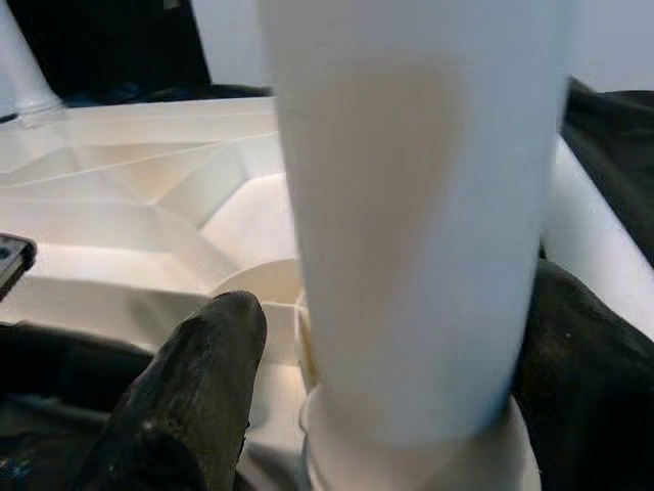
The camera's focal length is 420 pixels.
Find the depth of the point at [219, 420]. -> 0.065 metres
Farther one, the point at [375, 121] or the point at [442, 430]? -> the point at [442, 430]
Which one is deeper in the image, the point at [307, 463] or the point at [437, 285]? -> the point at [307, 463]
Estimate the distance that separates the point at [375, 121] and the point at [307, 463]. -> 0.069 metres
